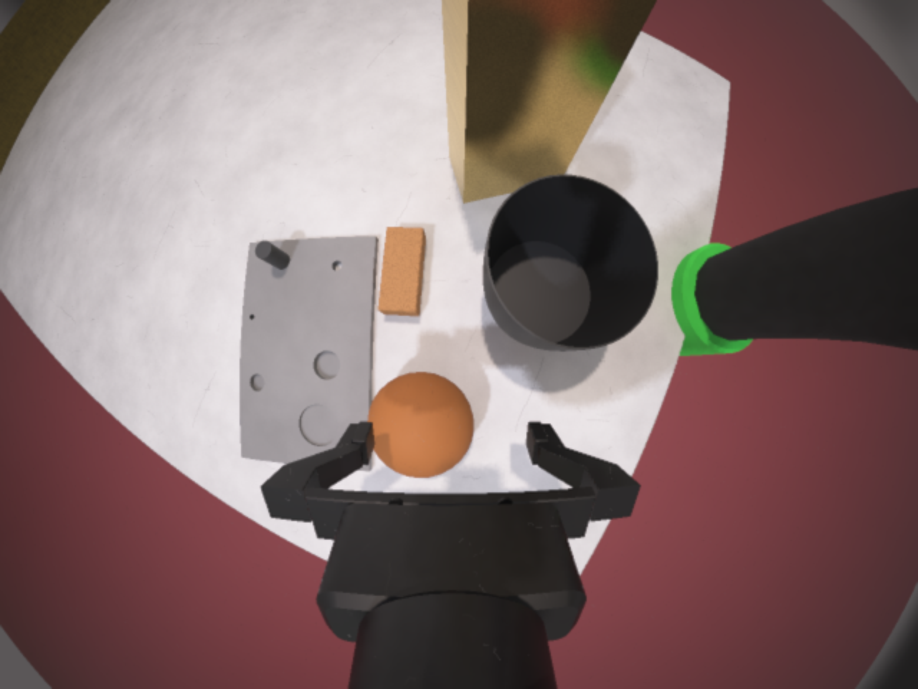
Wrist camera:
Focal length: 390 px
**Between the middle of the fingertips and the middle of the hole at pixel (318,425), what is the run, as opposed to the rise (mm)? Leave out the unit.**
98

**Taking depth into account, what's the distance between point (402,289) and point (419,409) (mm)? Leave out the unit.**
86

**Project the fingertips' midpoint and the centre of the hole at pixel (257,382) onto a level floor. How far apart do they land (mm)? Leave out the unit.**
149

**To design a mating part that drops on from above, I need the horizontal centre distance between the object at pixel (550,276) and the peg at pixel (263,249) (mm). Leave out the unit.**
193

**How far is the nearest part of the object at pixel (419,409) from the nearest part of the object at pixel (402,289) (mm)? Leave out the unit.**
39

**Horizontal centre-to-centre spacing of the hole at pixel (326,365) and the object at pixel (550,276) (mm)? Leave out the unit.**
160

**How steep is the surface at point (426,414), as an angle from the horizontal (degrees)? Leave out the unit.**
22

